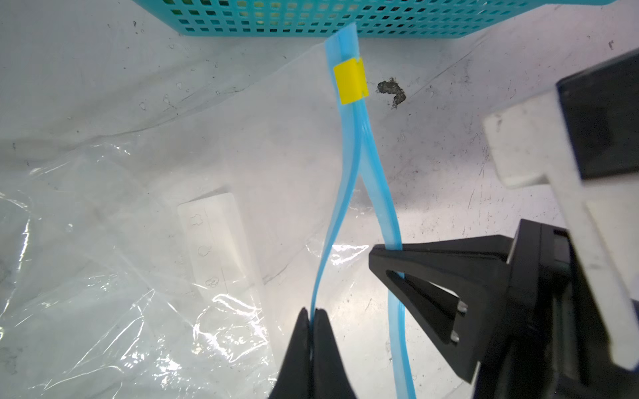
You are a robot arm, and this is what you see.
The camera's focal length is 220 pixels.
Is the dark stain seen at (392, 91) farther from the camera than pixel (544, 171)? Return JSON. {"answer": true}
